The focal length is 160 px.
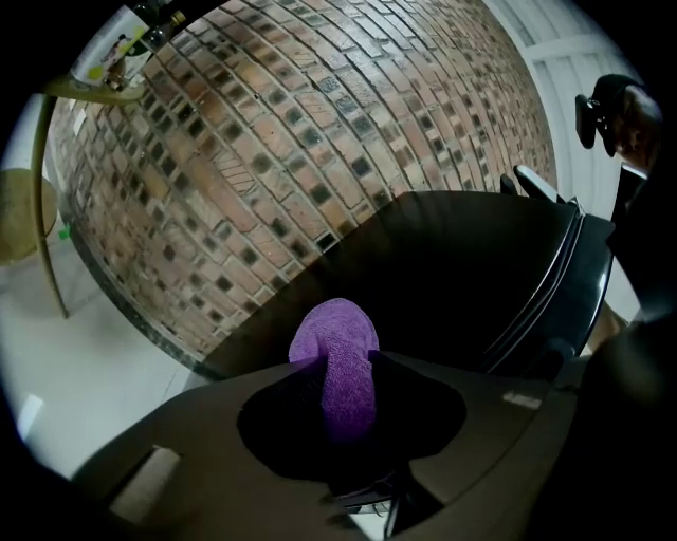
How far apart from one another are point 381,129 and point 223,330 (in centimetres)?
76.3

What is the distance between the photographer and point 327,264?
0.363m

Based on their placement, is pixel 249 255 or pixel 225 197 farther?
pixel 249 255

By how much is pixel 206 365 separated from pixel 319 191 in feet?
2.330

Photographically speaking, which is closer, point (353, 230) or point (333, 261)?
point (333, 261)

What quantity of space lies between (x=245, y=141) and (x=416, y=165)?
16.94 inches

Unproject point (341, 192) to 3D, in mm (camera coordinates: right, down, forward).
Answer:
(-5, -192, 364)

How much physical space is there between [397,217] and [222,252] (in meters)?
0.434

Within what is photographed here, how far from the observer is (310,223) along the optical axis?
1.247 ft

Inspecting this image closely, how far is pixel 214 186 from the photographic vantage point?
290 mm

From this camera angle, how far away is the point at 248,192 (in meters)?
0.318

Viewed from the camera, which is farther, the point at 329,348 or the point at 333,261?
the point at 333,261

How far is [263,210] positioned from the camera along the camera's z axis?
0.344 meters

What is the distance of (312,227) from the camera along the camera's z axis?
0.386 m

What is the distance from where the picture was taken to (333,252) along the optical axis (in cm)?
39.1

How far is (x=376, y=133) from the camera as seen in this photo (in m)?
0.315

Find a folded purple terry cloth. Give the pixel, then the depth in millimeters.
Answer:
(333, 324), 104 millimeters

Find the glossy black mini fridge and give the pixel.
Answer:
(454, 276)

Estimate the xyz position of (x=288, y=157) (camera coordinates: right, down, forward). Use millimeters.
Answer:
(-125, -259, 306)
